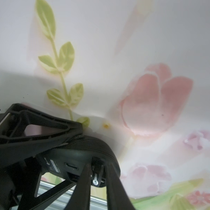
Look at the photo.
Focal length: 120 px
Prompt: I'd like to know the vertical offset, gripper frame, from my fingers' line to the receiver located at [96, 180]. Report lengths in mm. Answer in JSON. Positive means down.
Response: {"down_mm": 14}

